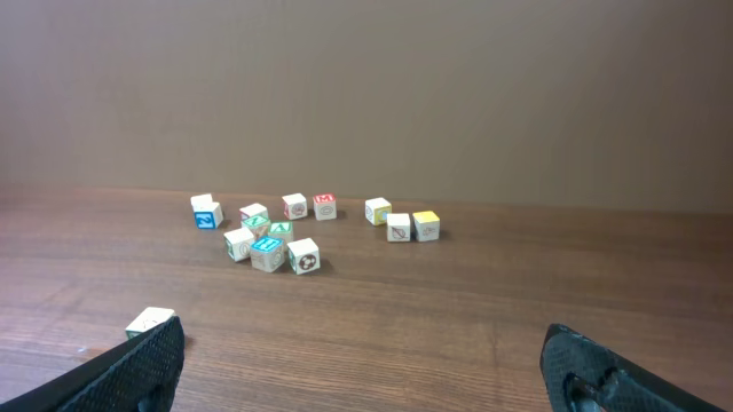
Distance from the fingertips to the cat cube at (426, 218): 42 cm.
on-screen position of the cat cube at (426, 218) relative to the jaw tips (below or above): Above.
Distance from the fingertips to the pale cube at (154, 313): 32 cm.
